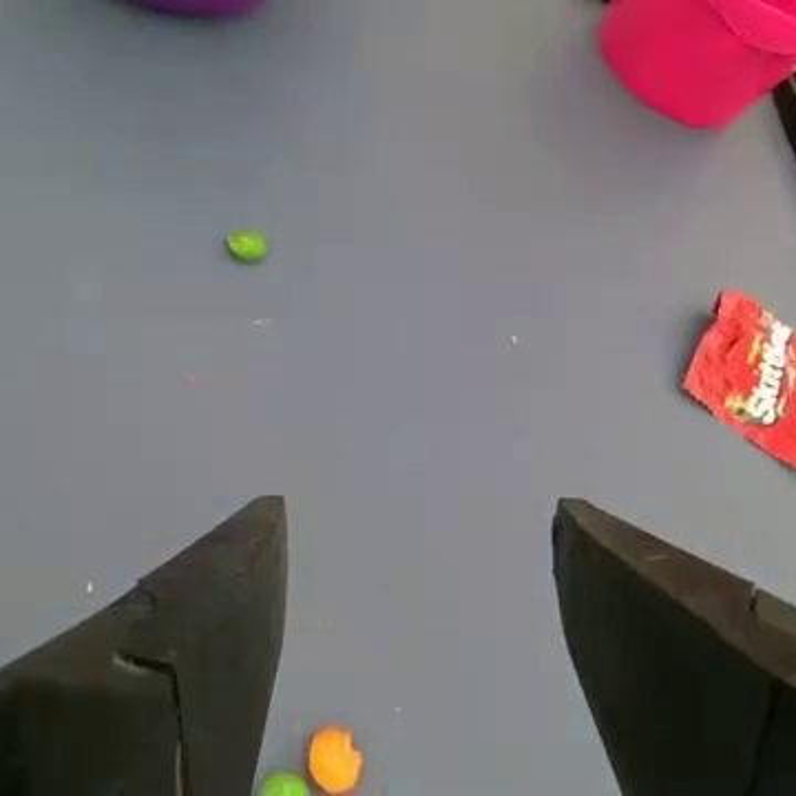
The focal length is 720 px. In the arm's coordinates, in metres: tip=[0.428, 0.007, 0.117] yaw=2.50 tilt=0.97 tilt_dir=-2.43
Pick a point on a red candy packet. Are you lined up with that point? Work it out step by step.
Red candy packet: pixel (759, 376)
Where the gripper would land if lowered straight down: (265, 684)
Gap right in the picture ≈ 0.227 m
Gap up in the picture ≈ 0.154 m
Picture right, in the arm's axes = (cos(yaw), sin(yaw)) = (cos(2.50), sin(2.50)) = (-0.801, 0.598)
Picture up, in the arm's axes = (-sin(yaw), cos(yaw)) = (-0.598, -0.801)
Move = gap right × picture right + gap up × picture up = 0.227 × (-0.801, 0.598) + 0.154 × (-0.598, -0.801) = (-0.274, 0.012) m
Target = tip + move = (0.428, 0.007) + (-0.274, 0.012) = (0.154, 0.019) m
Length of the move = √((-0.274)² + 0.012²) = 0.274 m
Lined up (within 0.02 m)? 0.274 ≥ 0.02, so no
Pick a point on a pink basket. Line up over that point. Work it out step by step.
Pink basket: pixel (699, 54)
Where the gripper would land if lowered straight down: (265, 684)
Gap right in the picture ≈ 0.220 m
Gap up in the picture ≈ 0.355 m
Picture right, in the arm's axes = (cos(yaw), sin(yaw)) = (cos(2.50), sin(2.50)) = (-0.801, 0.598)
Picture up, in the arm's axes = (-sin(yaw), cos(yaw)) = (-0.598, -0.801)
Move = gap right × picture right + gap up × picture up = 0.220 × (-0.801, 0.598) + 0.355 × (-0.598, -0.801) = (-0.389, -0.153) m
Target = tip + move = (0.428, 0.007) + (-0.389, -0.153) = (0.039, -0.146) m
Length of the move = √((-0.389)² + (-0.153)²) = 0.418 m
Lined up before moving (within 0.02 m)? 0.418 ≥ 0.02, so no
